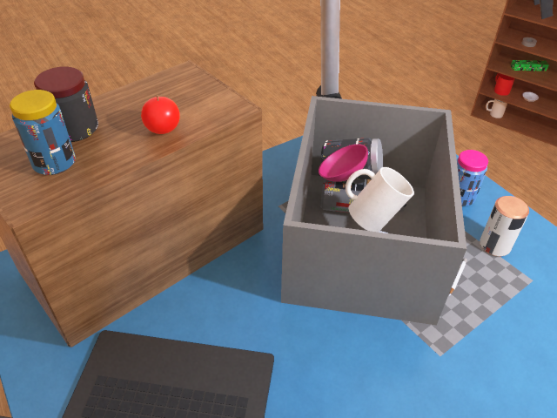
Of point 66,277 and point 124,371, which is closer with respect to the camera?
point 66,277

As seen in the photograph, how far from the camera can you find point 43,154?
0.796 metres

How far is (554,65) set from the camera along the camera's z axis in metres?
2.762

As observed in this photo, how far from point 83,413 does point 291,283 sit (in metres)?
0.413

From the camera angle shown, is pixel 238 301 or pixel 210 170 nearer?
pixel 210 170

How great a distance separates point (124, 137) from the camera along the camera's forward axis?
0.904 m

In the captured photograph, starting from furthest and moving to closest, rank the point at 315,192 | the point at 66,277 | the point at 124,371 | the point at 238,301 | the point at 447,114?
the point at 315,192 → the point at 447,114 → the point at 238,301 → the point at 124,371 → the point at 66,277

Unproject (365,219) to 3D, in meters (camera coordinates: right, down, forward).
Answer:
(0.164, 0.021, 1.009)

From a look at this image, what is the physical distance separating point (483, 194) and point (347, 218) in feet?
1.133

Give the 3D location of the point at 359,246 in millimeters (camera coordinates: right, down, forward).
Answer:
(137, 62, 897)

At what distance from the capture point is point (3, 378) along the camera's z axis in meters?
0.926

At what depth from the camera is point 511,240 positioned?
3.615 feet

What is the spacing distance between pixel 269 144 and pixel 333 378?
194.9cm

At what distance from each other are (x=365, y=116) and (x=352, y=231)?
38.2cm

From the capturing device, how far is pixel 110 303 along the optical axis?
3.201ft

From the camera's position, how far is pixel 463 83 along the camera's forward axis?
3.225m

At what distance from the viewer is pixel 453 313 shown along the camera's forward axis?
1033 mm
